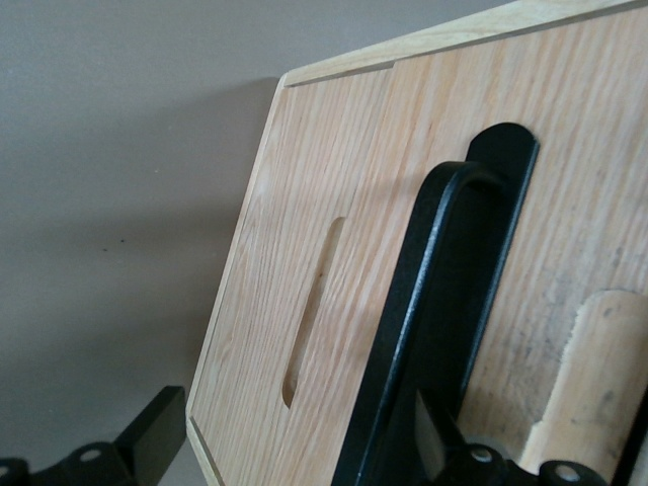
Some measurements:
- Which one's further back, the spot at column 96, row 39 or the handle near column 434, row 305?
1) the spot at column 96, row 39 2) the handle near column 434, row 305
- 1) the spot at column 96, row 39
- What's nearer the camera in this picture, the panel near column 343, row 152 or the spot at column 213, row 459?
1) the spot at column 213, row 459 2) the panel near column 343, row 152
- 2) the panel near column 343, row 152
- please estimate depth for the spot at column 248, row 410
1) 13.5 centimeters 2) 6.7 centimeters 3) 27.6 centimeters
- 3) 27.6 centimeters
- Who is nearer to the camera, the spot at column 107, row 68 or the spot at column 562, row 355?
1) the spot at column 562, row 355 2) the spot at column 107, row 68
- 1) the spot at column 562, row 355
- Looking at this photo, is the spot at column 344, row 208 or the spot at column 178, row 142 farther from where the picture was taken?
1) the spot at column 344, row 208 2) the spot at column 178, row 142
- 2) the spot at column 178, row 142
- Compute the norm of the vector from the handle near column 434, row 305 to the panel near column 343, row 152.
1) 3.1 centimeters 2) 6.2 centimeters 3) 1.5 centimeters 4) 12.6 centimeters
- 4) 12.6 centimeters
